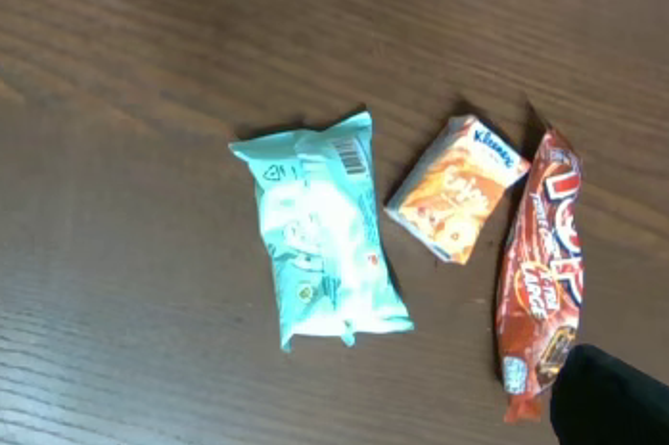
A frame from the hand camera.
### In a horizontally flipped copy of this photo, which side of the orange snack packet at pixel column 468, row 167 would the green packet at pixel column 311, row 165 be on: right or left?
right

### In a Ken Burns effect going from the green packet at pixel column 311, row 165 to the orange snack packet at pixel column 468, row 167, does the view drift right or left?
right

